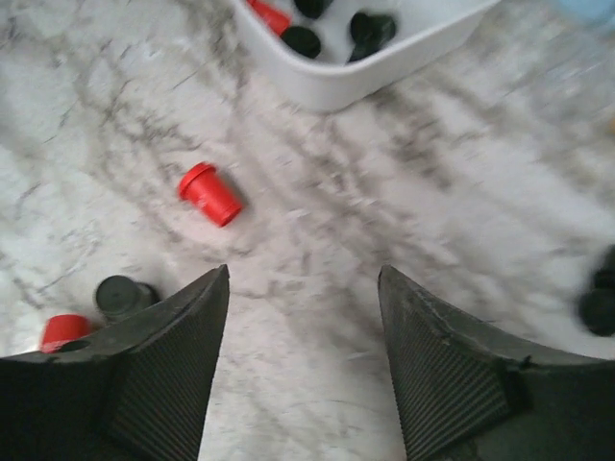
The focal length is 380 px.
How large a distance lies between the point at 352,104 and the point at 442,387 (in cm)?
30.5

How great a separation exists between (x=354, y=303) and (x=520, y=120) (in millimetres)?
247

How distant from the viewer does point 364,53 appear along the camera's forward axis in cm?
32.7

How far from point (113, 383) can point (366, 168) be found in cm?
28.4

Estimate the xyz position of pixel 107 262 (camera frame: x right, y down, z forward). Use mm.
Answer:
(-146, 22, 272)

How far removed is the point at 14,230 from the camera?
274mm

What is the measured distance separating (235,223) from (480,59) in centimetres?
30.3

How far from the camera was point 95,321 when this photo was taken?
0.841 ft

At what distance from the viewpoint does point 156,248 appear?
279 millimetres

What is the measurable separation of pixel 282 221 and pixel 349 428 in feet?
0.506

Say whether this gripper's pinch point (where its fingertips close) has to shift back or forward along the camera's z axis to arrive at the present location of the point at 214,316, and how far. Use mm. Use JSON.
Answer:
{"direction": "back", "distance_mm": 22}

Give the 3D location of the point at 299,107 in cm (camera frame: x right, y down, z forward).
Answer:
(-0.9, -11.2, 33.7)

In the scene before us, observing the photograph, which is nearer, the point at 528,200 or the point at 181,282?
the point at 181,282

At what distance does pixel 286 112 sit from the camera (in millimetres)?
336

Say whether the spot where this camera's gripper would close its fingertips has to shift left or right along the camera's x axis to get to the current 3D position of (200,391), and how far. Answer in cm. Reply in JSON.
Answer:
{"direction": "left", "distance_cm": 2.6}

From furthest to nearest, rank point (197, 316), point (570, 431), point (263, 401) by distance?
point (263, 401), point (197, 316), point (570, 431)

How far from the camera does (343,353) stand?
26.4 cm

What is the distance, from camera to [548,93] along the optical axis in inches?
14.73

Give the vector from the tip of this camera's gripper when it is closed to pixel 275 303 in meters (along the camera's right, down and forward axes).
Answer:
(-0.019, 0.033, 0.123)

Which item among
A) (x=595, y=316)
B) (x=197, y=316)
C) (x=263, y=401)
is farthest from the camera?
(x=595, y=316)

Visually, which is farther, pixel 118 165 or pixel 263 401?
pixel 118 165

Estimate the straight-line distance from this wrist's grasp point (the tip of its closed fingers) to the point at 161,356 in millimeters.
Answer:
73

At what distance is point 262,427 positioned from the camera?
0.795 ft

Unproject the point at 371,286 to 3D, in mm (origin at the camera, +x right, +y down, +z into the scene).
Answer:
(46, 41, 284)

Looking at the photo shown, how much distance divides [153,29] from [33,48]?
106 mm

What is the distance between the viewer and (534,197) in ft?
1.075
